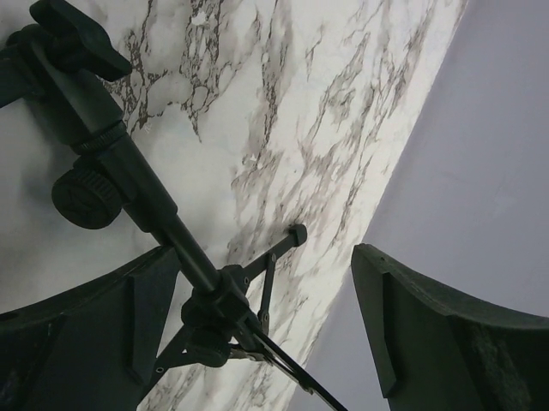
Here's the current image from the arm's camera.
Question: In a straight line, how far is the black tripod stand located at (52, 60) from the fingertips?
Answer: 4.0 in

